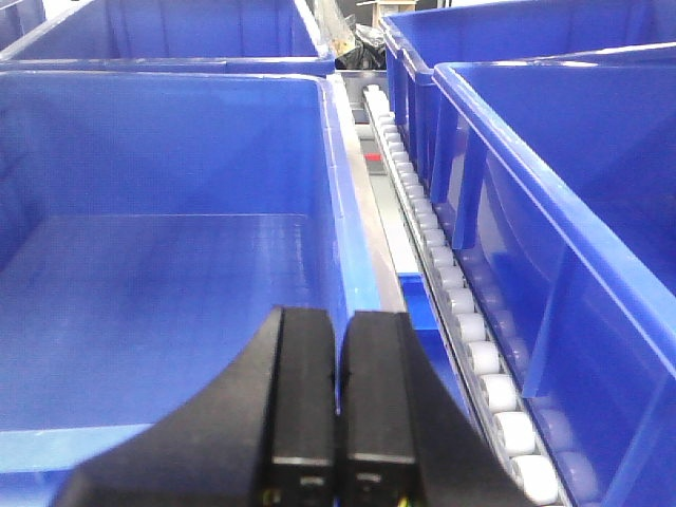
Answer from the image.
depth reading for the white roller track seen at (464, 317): 49 centimeters
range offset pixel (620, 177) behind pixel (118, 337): 19 centimeters
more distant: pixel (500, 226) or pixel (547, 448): Pixel (500, 226)
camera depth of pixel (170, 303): 48 centimeters
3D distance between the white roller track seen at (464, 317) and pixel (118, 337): 31 centimeters
